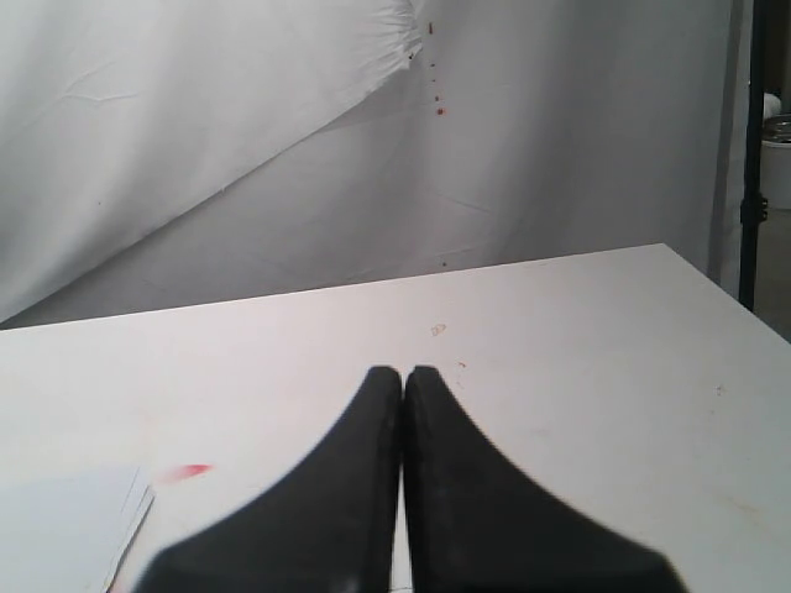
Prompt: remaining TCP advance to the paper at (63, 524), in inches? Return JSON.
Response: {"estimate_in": 8.7}

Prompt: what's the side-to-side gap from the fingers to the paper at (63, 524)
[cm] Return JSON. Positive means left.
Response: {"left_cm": 21.6}

